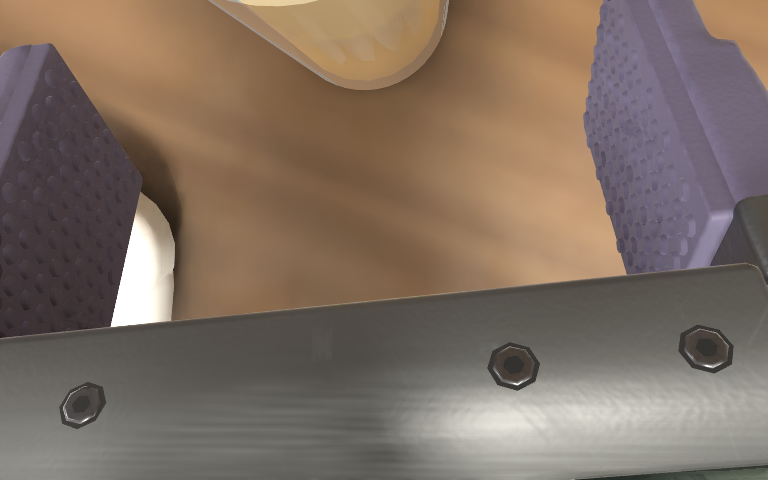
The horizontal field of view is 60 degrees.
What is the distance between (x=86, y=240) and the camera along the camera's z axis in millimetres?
121

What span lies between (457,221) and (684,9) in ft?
0.423

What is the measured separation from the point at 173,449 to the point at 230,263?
0.171 metres

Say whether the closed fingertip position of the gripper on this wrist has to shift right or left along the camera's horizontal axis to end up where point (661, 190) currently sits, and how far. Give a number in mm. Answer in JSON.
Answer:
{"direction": "right", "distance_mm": 47}

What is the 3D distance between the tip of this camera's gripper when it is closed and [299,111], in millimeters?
98

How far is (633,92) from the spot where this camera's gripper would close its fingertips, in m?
0.054

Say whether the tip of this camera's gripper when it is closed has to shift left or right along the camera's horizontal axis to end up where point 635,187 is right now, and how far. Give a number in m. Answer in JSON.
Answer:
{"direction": "right", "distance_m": 0.048}

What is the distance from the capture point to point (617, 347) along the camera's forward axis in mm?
63

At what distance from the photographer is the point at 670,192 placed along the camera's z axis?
3.58 inches

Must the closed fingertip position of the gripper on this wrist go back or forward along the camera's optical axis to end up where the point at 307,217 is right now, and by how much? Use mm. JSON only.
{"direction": "forward", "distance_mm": 99}

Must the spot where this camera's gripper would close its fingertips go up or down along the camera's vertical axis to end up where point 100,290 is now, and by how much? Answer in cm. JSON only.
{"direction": "down", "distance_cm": 3.9}

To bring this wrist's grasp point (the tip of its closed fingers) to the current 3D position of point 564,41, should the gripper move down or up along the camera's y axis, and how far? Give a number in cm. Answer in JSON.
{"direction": "up", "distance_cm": 3.4}

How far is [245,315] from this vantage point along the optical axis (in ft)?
0.233

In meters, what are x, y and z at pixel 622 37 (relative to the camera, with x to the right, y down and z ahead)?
(0.038, -0.032, 0.105)

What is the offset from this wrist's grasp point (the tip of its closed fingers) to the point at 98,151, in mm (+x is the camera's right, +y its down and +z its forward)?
(-46, 12, 0)

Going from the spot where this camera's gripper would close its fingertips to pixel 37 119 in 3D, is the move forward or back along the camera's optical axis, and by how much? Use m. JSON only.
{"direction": "back", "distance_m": 0.019}

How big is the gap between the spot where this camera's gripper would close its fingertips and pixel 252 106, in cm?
10.3

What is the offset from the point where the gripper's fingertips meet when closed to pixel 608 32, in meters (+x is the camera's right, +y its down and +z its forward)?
(0.046, -0.005, -0.017)

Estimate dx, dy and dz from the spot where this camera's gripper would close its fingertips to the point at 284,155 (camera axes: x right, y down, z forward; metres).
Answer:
(-0.025, 0.001, 0.097)
